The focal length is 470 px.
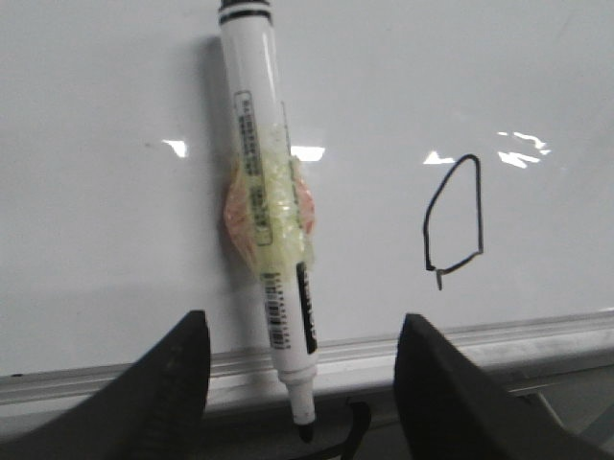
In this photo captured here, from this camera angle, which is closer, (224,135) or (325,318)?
(224,135)

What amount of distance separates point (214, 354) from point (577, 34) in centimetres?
19.3

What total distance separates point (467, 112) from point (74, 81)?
14.0 cm

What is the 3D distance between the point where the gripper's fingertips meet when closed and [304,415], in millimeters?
48

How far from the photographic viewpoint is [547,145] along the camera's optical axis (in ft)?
0.67

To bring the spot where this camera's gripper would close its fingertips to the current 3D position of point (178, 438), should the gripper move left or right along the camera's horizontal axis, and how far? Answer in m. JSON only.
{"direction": "left", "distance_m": 0.023}

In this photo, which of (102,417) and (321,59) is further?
(321,59)

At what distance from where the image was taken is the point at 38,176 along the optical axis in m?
0.14

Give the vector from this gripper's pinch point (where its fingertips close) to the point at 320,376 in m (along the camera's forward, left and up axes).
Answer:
(0.062, -0.005, -0.029)

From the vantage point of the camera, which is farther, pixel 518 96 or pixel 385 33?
pixel 518 96

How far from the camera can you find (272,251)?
14.2cm

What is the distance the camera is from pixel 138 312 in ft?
0.51

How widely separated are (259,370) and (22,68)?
0.12 metres

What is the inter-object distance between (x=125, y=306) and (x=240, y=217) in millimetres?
48

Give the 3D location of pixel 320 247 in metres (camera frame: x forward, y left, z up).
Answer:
(0.175, -0.005, -0.014)

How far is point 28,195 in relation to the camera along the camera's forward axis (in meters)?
0.14

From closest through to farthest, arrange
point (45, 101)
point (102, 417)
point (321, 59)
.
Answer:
1. point (102, 417)
2. point (45, 101)
3. point (321, 59)

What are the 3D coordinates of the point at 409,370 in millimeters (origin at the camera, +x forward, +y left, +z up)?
(104, -22, -35)

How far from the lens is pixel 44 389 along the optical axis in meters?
0.15

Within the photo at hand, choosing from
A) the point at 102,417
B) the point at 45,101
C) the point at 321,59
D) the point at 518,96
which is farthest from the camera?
the point at 518,96

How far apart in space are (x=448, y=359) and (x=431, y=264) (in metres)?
0.10

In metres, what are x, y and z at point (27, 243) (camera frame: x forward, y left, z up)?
(0.142, 0.083, -0.010)

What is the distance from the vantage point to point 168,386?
7.9cm

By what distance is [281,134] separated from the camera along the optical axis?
0.14 m

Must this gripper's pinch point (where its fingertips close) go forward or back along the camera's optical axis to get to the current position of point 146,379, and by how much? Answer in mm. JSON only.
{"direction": "back", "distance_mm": 36}

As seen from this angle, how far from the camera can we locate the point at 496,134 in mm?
194

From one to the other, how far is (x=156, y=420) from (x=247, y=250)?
80 mm
